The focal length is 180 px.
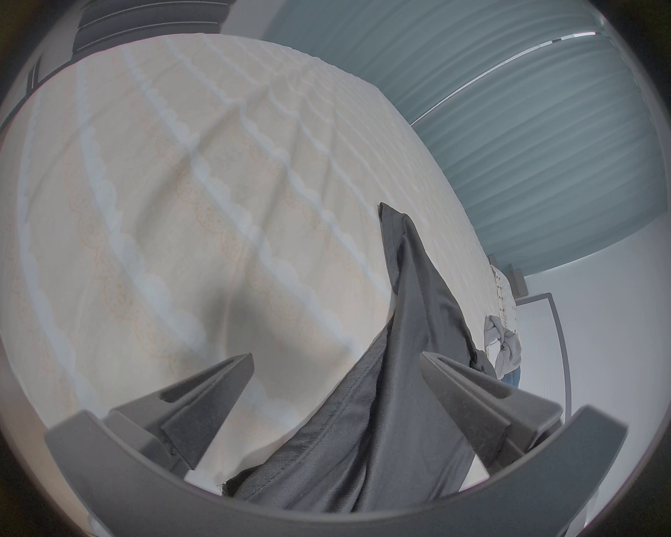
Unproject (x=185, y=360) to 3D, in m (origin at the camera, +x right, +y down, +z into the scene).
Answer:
(-0.083, 0.052, 0.076)

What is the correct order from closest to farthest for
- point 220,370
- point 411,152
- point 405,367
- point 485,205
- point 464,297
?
point 220,370 → point 405,367 → point 464,297 → point 411,152 → point 485,205

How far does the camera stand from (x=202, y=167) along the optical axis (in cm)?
10.8

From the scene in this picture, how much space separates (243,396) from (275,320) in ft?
0.174

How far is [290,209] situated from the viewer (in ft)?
0.489

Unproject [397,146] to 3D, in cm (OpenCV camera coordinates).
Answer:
(17.5, -33.9, 43.2)

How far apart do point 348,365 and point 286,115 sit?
28.5cm

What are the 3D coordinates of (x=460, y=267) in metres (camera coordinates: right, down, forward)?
(0.345, 0.000, 0.437)

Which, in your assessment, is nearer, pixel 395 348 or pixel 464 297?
pixel 395 348

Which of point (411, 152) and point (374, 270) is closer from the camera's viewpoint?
point (374, 270)

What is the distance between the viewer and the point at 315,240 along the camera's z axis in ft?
0.512

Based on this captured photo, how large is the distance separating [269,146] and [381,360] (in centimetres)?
23.8

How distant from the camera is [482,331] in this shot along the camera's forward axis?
0.457 m

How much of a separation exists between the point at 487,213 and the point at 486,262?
459 millimetres

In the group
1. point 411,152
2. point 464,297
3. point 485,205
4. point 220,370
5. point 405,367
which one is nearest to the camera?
point 220,370

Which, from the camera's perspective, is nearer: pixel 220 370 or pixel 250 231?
pixel 220 370

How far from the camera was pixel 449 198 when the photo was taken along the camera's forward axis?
0.701 m

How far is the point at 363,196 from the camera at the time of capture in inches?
8.87

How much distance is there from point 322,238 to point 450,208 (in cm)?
69.2

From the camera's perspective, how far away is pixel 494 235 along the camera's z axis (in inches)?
47.82

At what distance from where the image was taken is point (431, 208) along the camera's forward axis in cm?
41.8

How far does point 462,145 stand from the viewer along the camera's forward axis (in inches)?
37.53

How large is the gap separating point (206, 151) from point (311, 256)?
125 mm
